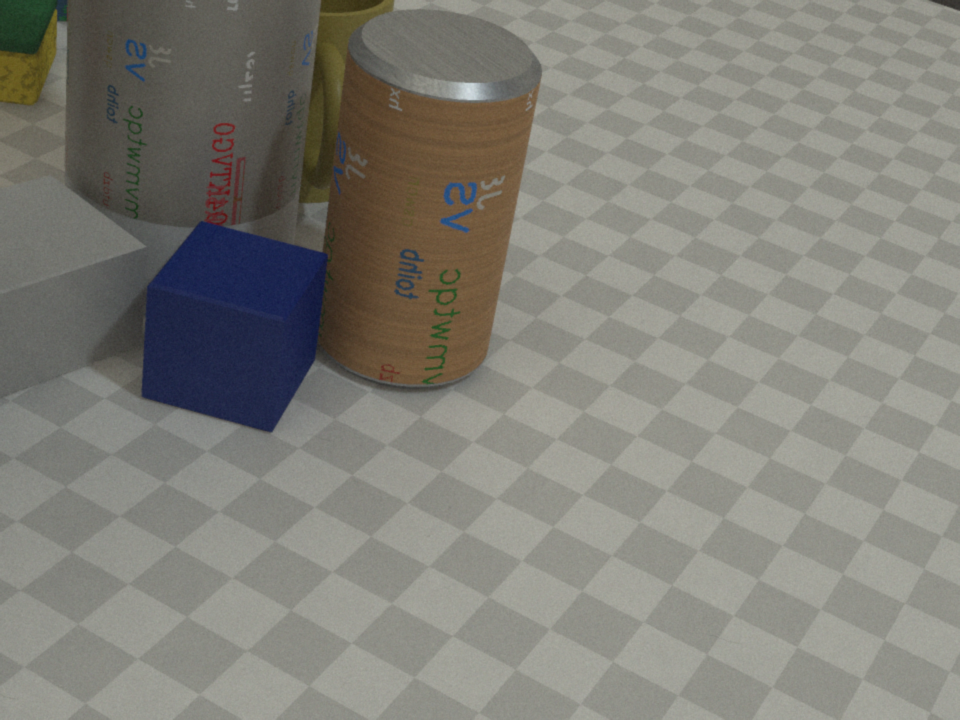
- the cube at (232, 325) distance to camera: 21 inches.
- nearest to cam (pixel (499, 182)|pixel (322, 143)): Pixel (499, 182).
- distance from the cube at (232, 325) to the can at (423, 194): 3 inches.
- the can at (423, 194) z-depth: 21 inches.
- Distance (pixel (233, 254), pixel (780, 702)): 9 inches.
